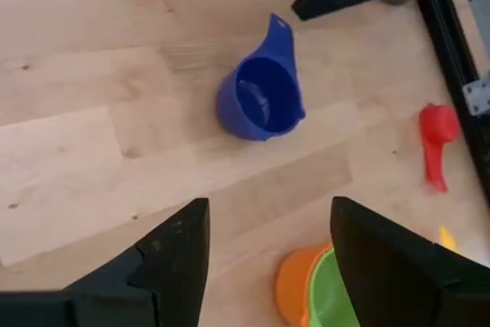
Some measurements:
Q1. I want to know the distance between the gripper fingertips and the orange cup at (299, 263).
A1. approx. 240 millimetres

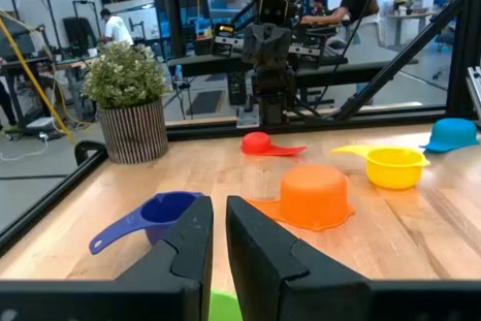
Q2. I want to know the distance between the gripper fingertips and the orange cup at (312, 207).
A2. approx. 314 millimetres

